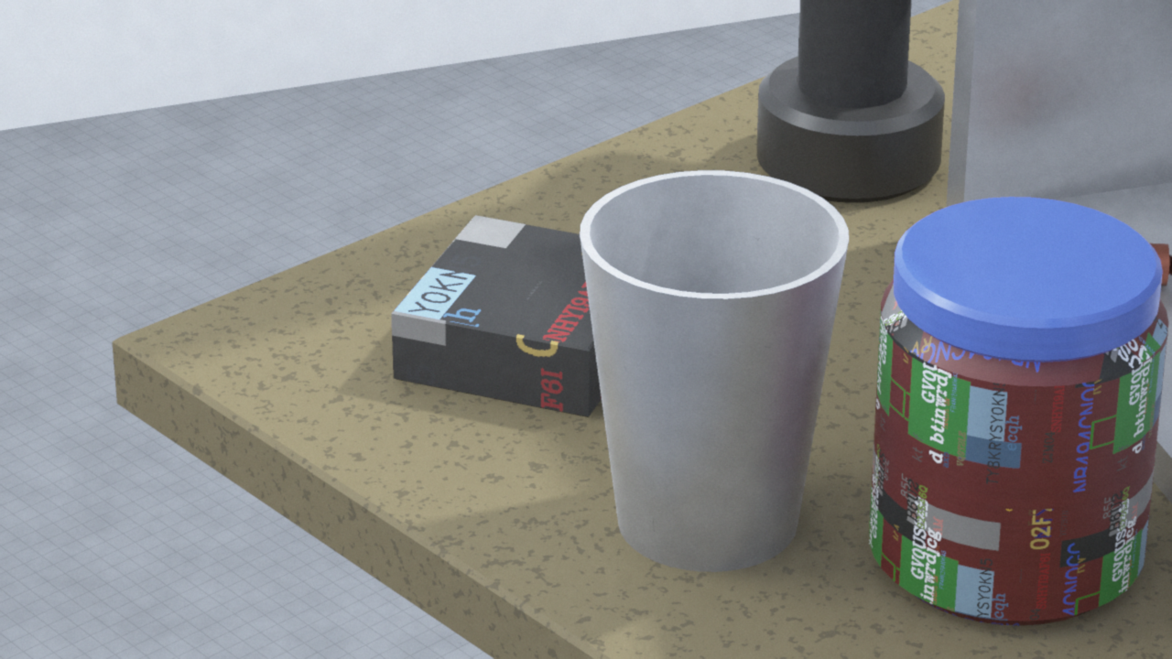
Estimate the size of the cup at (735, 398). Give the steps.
Actual span ≈ 12.8 cm
Opposite edges: (705, 170), (757, 564)
Span in the image = √((757 - 705)² + (564 - 170)²) = 397 px
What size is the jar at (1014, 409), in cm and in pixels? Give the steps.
Actual span ≈ 13.4 cm
Opposite edges: (993, 624), (1036, 197)
Span in the image = √((1036 - 993)² + (624 - 197)²) = 429 px
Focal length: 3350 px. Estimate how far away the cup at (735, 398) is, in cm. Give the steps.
Depth = focal length × actual span / span in the image = 3350 × 12.8 / 397 = 108.0 cm
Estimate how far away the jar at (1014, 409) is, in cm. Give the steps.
Depth = focal length × actual span / span in the image = 3350 × 13.4 / 429 = 104.6 cm
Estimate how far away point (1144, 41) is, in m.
1.235
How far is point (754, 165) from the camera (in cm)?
131.7
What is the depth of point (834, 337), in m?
1.200
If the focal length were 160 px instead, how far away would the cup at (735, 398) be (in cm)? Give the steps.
Depth = focal length × actual span / span in the image = 160 × 12.8 / 397 = 5.2 cm
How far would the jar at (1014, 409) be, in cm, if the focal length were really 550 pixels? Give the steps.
Depth = focal length × actual span / span in the image = 550 × 13.4 / 429 = 17.2 cm
